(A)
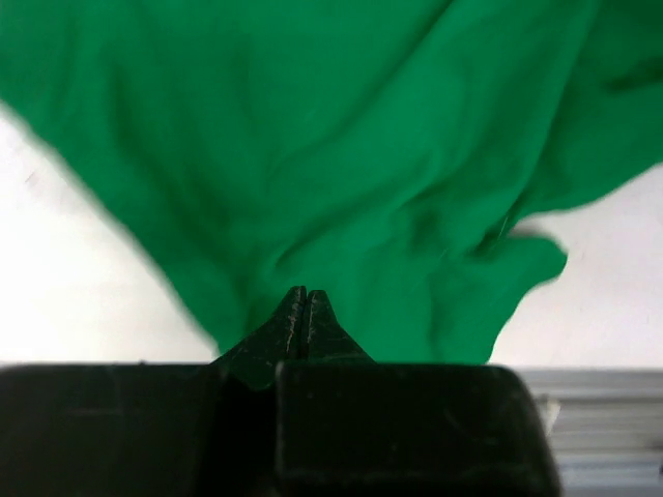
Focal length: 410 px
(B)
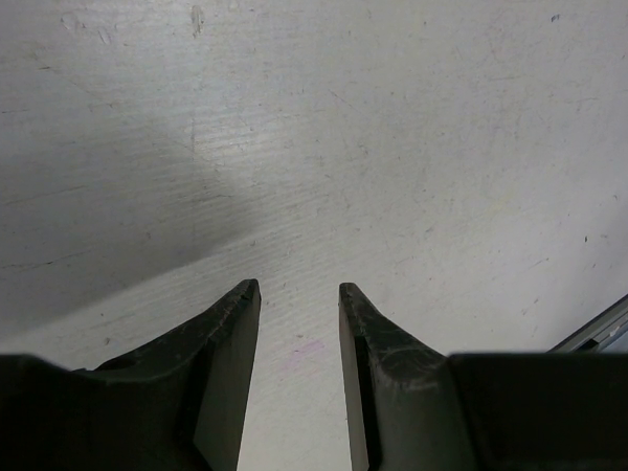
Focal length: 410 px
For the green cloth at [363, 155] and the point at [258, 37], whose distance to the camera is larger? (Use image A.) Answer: The green cloth at [363, 155].
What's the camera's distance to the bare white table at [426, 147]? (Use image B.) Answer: 8.1 inches.
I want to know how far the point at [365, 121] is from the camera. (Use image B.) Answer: 7.0 inches.
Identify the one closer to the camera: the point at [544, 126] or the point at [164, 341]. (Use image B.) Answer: The point at [164, 341].
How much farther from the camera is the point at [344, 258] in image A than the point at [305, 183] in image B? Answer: 1.6 inches.
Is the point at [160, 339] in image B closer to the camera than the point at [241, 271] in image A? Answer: Yes.
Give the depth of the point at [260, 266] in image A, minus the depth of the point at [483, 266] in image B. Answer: -3.0 inches.
